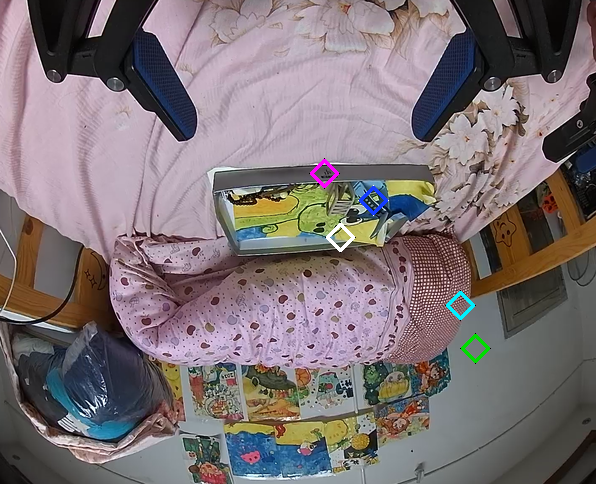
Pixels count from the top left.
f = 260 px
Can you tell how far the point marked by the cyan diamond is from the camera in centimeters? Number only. 62.8
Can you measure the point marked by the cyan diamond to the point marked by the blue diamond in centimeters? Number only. 50.6
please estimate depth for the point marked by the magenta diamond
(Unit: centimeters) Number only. 35.3
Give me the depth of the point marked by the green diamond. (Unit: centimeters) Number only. 115.5
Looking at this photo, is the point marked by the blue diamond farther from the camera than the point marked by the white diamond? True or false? false
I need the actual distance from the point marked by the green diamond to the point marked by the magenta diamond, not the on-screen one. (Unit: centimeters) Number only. 147.3
